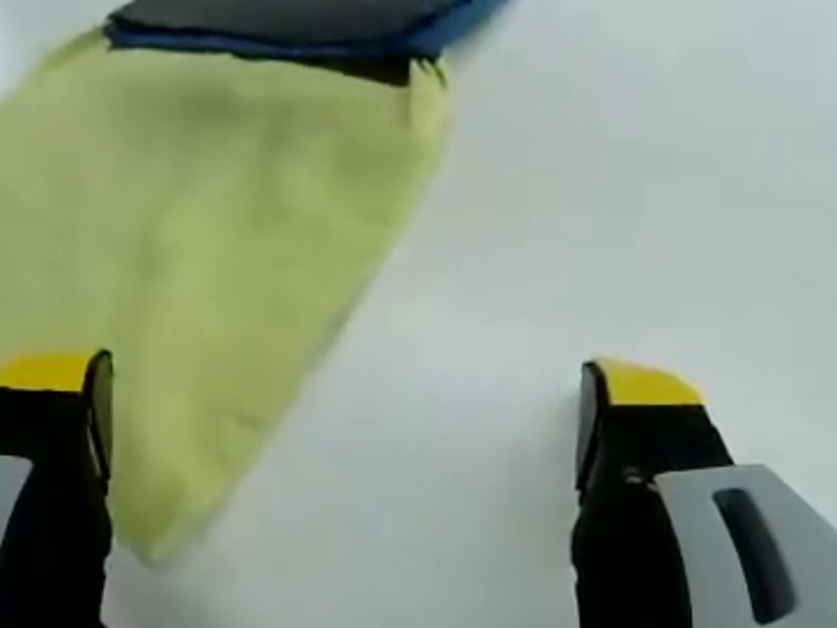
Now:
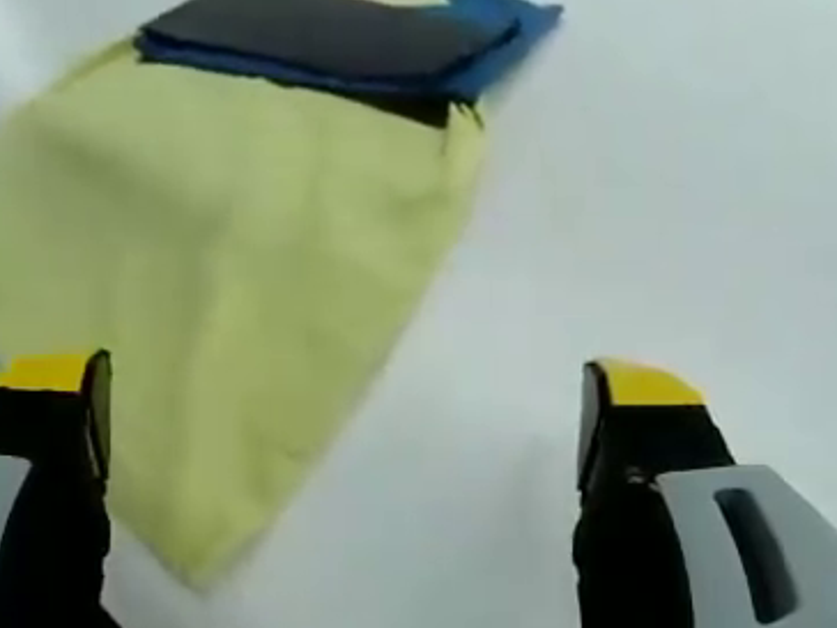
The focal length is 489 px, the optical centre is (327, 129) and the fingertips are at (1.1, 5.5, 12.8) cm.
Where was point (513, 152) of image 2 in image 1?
[479, 111]
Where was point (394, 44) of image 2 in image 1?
[357, 11]
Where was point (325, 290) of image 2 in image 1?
[284, 255]
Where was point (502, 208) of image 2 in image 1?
[467, 162]
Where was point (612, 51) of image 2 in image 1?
[584, 12]
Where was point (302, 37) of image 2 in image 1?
[267, 12]
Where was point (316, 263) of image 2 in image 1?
[276, 229]
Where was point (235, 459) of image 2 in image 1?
[192, 430]
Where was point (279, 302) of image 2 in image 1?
[238, 270]
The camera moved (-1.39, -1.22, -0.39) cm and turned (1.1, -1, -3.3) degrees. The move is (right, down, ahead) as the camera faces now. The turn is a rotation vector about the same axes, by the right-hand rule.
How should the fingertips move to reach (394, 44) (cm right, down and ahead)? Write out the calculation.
In image 1: (357, 11)
Lens distortion: small
Without the rotation = (357, 11) rotated by (-1.1, 1, 3.3) degrees = (372, 23)
Disparity in x = 372 − 394 = -22 px
Pixels from centre = 372 − 327 = 45 px
Depth = (focal length × move right − pixels from centre × move ahead) ÷ disparity = (489 × (-1.39) − 45 × (-0.39)) ÷ (-22) = (-679.71 − (-17.55)) ÷ (-22) = -662.16 ÷ (-22) = 30.1 cm
Right of the camera = (x − centre x) × depth ÷ focal length = (394 − 327) × 30.1 ÷ 489 = 4.1 cm
Down from the camera = (y − centre y) × depth ÷ focal length = (44 − 129) × 30.1 ÷ 489 = -5.2 cm
From the fingertips = (right, down, depth) − fingertips = (4.1, -5.2, 30.1) − (1.1, 5.5, 12.8) = (3.0, -10.7, 17.3) cm
Between the fingers? no
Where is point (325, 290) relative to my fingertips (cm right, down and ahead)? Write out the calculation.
In image 1: (284, 255)
Lens distortion: small
Without the rotation = (284, 255) rotated by (-1.1, 1, 3.3) degrees = (285, 262)
Disparity in x = 285 − 325 = -40 px
Pixels from centre = 285 − 327 = -42 px
Depth = (focal length × move right − pixels from centre × move ahead) ÷ disparity = (489 × (-1.39) − (-42) × (-0.39)) ÷ (-40) = (-679.71 − 16.38) ÷ (-40) = -696.09 ÷ (-40) = 17.4 cm
Right of the camera ≈ -0.1 cm
Down from the camera ≈ 6.0 cm
From the fingertips = (right, down, depth) − fingertips = (-0.1, 6.0, 17.4) − (1.1, 5.5, 12.8) = (-1.2, 0.5, 4.6) cm
Between the fingers? no
